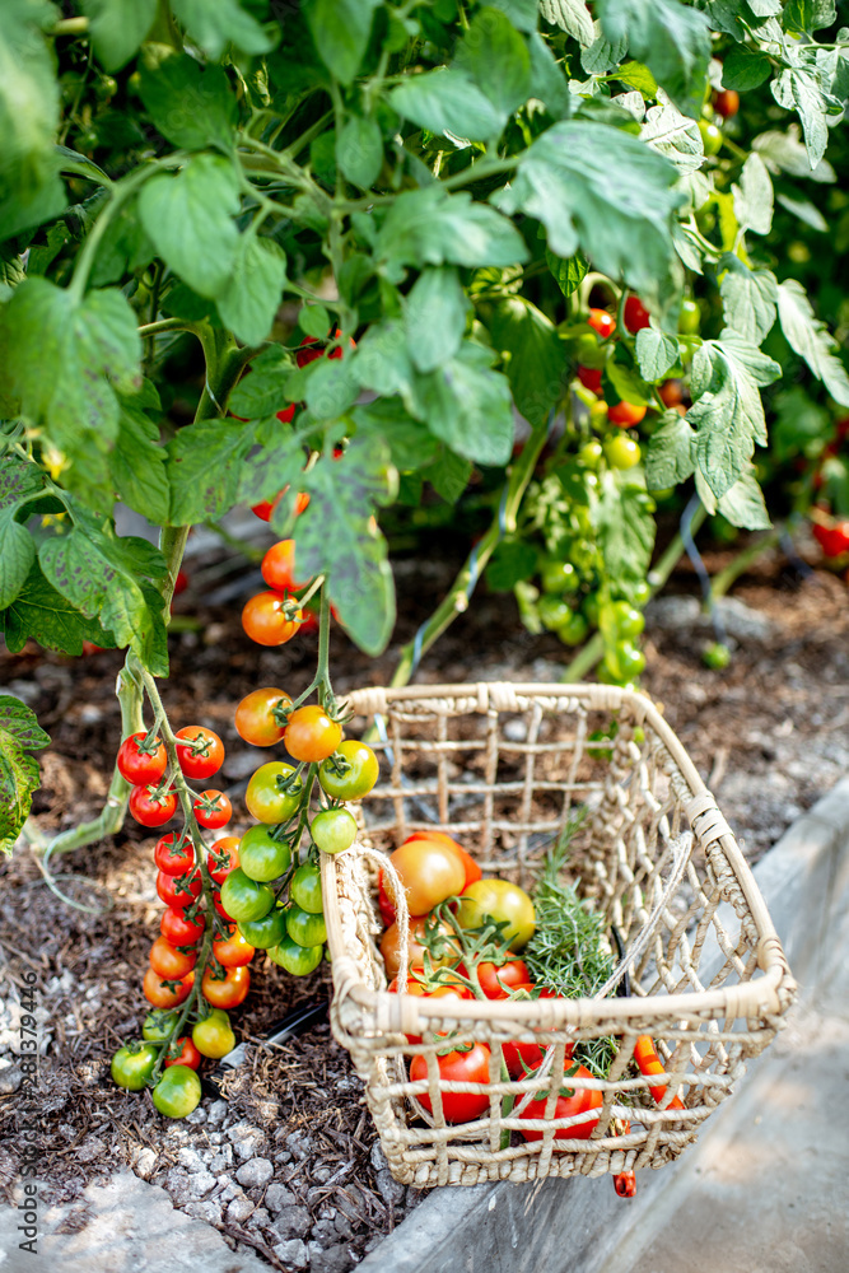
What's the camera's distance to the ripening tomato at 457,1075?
About 76.1 cm from the camera.

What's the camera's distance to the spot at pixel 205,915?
About 83.0 cm from the camera.

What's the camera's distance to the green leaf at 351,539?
About 58.4 cm from the camera.

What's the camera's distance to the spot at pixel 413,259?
About 59.1 cm from the camera.

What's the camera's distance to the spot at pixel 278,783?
About 75.0 cm from the camera.

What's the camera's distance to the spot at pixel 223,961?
About 82.6 cm from the camera.

